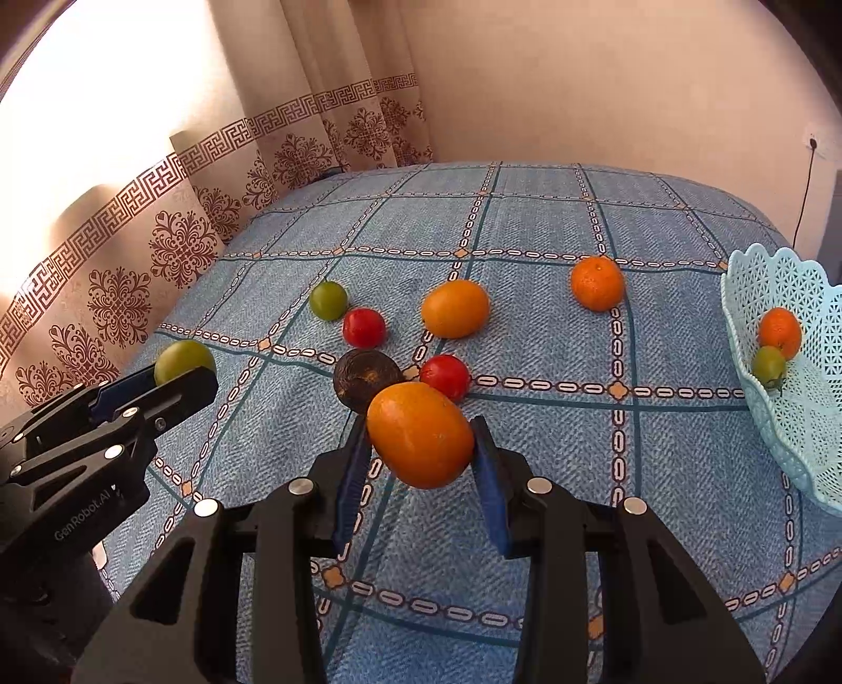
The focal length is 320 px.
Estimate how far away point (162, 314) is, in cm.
41.6
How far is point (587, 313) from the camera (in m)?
0.202
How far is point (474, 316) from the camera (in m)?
0.197
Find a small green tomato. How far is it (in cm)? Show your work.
Pixel: (328, 300)
Opposite edges: (320, 318), (338, 283)
Size in pixels = sqrt((338 - 320)^2 + (318 - 283)^2) = 39 px
Actual size ≈ 3.0 cm
Distance = focal length * actual size / size in pixels = 320 * 3.0 / 39 = 24.6 cm
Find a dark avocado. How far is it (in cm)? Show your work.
Pixel: (365, 378)
Opposite edges: (338, 398), (388, 356)
Size in pixels = sqrt((388 - 338)^2 + (398 - 356)^2) = 65 px
Actual size ≈ 3.8 cm
Distance = focal length * actual size / size in pixels = 320 * 3.8 / 65 = 18.7 cm
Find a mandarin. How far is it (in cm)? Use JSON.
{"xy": [597, 282], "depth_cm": 18.5}
